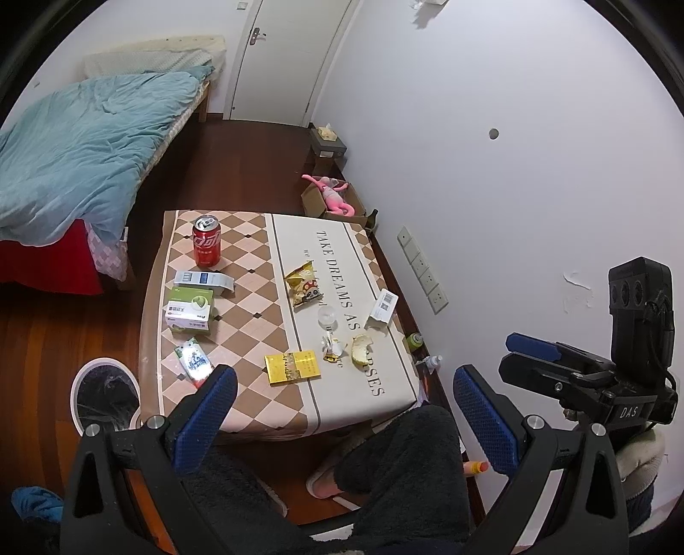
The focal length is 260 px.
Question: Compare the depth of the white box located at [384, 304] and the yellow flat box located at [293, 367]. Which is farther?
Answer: white box

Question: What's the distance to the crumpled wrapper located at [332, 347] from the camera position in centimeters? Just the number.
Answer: 58.2

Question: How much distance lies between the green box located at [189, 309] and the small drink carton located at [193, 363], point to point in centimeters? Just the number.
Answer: 9.7

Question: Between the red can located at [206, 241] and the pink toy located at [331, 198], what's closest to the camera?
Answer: red can

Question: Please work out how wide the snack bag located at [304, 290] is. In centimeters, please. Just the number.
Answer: 7.2

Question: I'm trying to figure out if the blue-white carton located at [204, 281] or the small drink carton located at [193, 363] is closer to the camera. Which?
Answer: small drink carton

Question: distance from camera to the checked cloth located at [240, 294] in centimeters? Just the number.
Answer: 51.8

